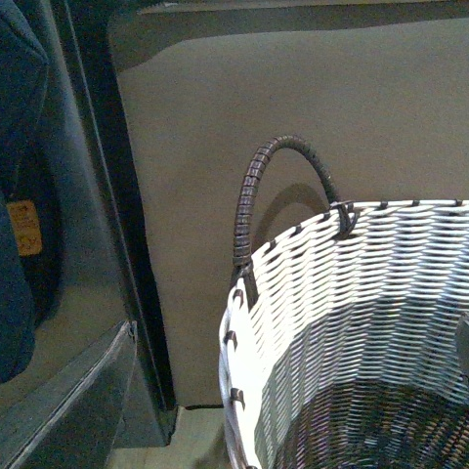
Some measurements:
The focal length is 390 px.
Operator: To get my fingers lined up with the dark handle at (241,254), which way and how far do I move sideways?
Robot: 1.7cm left
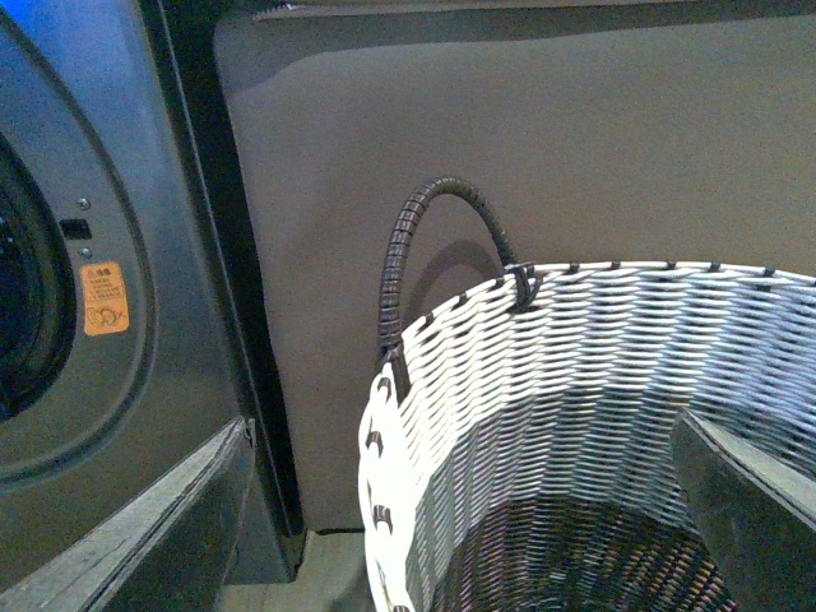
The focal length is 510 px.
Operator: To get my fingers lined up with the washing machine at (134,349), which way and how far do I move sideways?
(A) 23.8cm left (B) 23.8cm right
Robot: A
